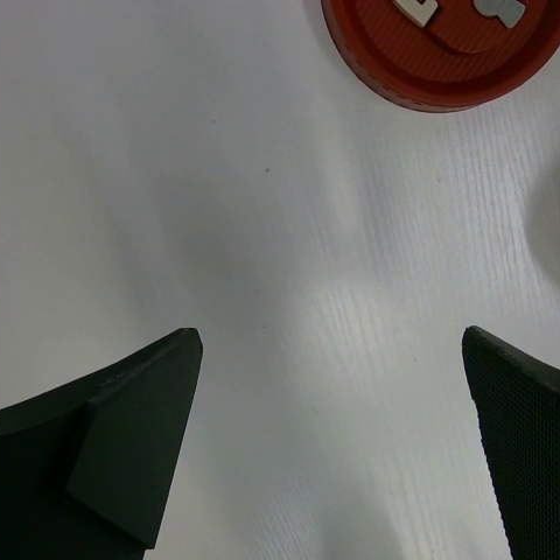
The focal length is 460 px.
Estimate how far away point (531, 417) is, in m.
0.098
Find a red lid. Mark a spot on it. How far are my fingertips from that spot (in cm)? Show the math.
Where the fingertips would meet: at (327, 339), depth: about 14.9 cm
Red lid: at (431, 55), depth: about 20.3 cm
Ahead = object depth - fingertip depth = 20.3 - 14.9 = 5.4 cm
Right of the fingertips: about 4.7 cm
Down from the fingertips: about -12.0 cm
Total distance = sqrt(ahead^2 + right^2 + down^2) = sqrt(5.4^2 + 4.7^2 + (-12.0)^2) = 14.0 cm
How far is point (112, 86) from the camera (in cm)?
20.7
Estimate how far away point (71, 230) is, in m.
0.221
